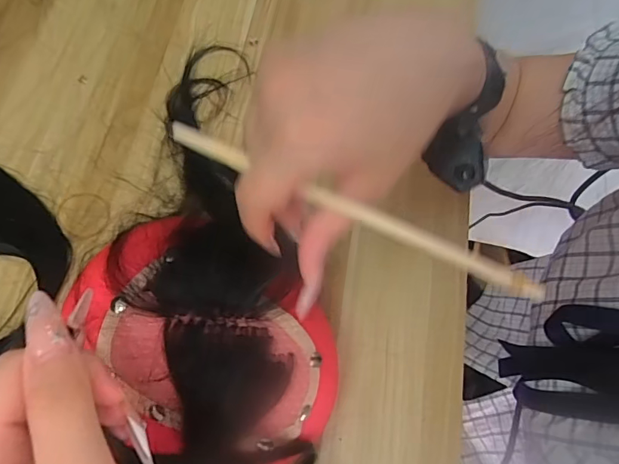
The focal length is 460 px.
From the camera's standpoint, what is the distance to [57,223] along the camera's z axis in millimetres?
418

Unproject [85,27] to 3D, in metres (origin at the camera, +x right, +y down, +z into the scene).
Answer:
(-0.253, -0.232, 0.515)

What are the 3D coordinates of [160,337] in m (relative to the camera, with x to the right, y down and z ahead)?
(-0.081, 0.058, 0.249)

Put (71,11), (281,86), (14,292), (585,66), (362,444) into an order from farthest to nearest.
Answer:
(71,11) → (14,292) → (362,444) → (585,66) → (281,86)

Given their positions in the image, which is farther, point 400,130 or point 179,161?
point 179,161

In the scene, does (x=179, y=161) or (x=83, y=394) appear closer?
(x=83, y=394)

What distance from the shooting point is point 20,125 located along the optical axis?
46.0 centimetres

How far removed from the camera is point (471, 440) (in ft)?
1.657

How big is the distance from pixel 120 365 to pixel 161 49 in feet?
1.188

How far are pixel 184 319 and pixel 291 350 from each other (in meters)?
0.065

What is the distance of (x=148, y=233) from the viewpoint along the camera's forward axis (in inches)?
11.24

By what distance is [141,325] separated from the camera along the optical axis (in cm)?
25.1

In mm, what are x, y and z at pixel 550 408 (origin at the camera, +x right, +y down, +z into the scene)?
(163, 119, 308)

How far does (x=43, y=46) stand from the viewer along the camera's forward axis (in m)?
0.503

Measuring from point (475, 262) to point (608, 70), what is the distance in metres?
0.187

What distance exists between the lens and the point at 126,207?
1.366ft

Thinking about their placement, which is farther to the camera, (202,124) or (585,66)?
(202,124)

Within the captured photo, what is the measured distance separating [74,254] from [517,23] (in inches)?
38.95

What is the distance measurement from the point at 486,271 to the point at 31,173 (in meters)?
0.425

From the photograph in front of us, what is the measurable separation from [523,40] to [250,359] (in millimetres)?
1046

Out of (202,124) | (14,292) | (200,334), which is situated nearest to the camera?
(200,334)

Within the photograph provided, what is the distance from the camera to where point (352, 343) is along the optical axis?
14.16 inches

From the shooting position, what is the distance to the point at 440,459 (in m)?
0.334
